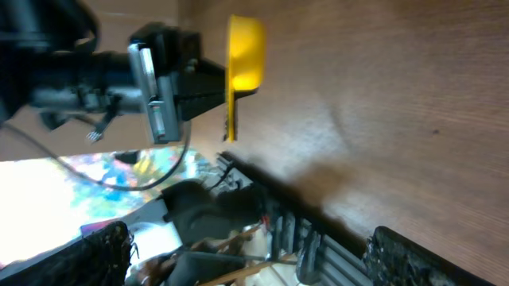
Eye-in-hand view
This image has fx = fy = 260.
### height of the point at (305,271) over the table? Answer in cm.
Approx. 3.5 cm

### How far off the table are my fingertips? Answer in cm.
Approx. 18.9 cm

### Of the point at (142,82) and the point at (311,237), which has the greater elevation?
The point at (142,82)

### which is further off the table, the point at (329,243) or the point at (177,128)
The point at (177,128)

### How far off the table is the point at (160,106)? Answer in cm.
Approx. 19.0 cm

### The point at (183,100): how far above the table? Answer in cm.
Approx. 16.9 cm

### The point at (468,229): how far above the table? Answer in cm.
Approx. 0.0 cm

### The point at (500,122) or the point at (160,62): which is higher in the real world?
The point at (160,62)

